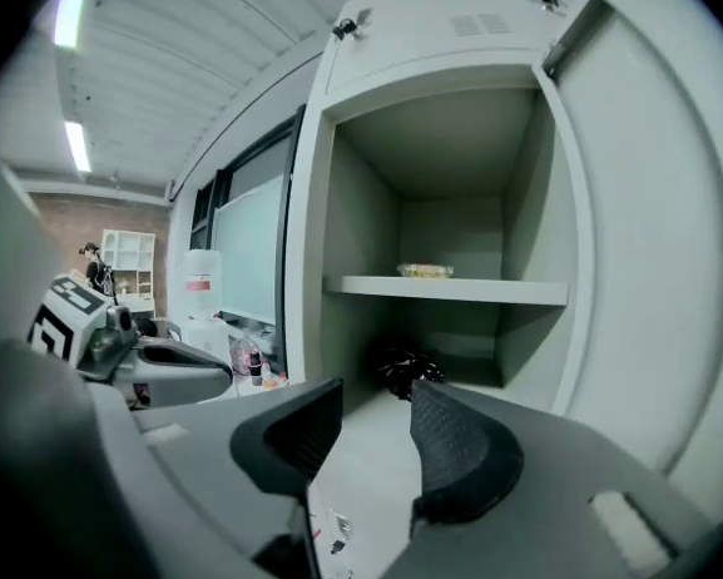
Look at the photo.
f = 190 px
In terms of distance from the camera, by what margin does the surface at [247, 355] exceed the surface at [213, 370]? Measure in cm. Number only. 110.2
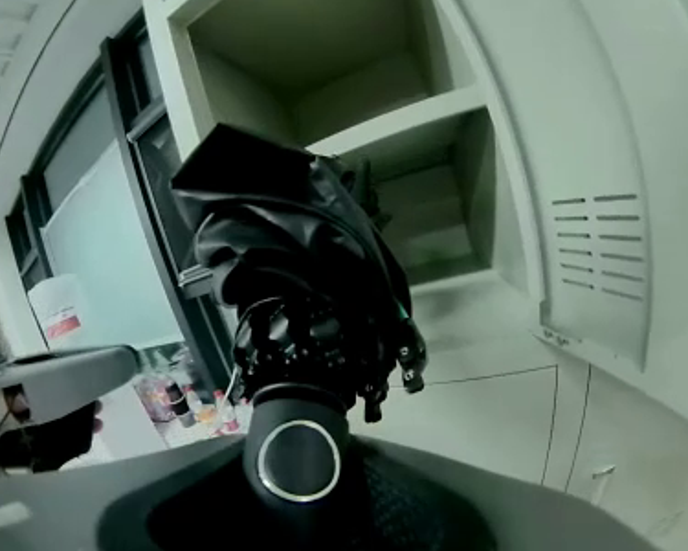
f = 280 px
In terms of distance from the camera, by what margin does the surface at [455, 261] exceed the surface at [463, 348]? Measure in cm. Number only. 31.8
